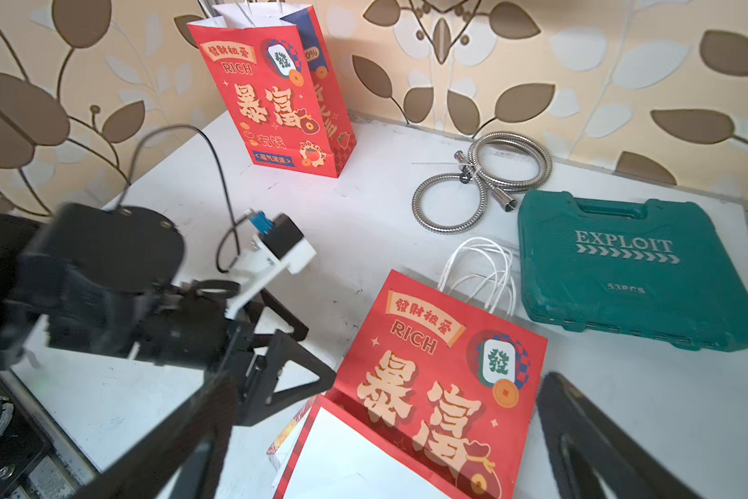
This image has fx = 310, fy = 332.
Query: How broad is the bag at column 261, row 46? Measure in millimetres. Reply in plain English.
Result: Approximately 215 mm.
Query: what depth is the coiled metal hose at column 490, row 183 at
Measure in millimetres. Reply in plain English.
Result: The depth is 549 mm.
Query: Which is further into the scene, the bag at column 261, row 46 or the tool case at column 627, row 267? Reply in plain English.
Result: The bag is the farther one.
